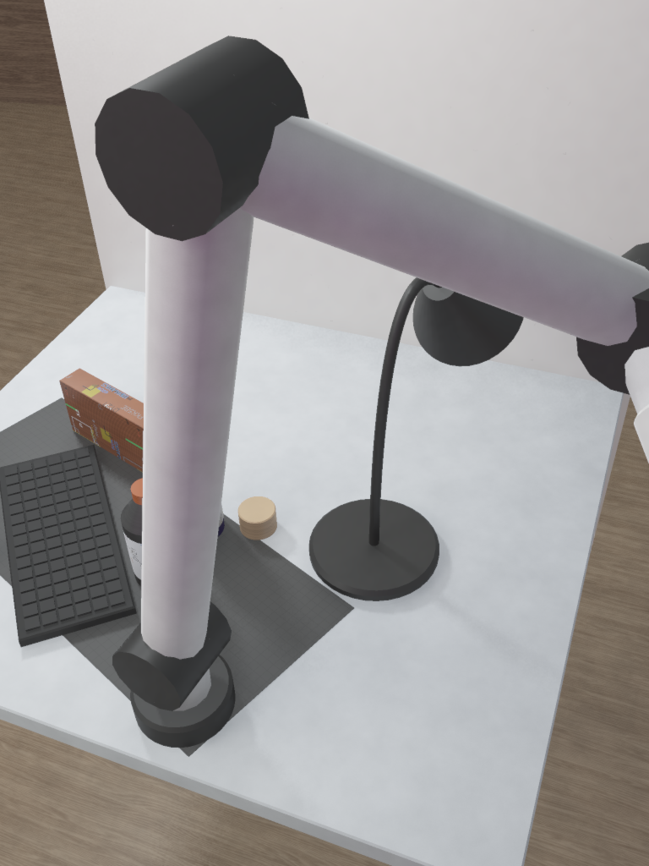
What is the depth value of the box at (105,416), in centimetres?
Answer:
Estimated at 118.4 centimeters.
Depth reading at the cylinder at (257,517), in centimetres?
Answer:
Its depth is about 108.9 centimeters.
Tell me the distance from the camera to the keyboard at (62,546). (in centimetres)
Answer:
The camera is 108.6 centimeters from the keyboard at (62,546).
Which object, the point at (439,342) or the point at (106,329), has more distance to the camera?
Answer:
The point at (106,329) is farther.
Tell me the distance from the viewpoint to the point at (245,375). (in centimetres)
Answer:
Depth: 136.4 centimeters.
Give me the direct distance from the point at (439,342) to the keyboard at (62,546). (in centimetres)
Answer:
Best guess: 51.6 centimeters.
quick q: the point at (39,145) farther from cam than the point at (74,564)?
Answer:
yes
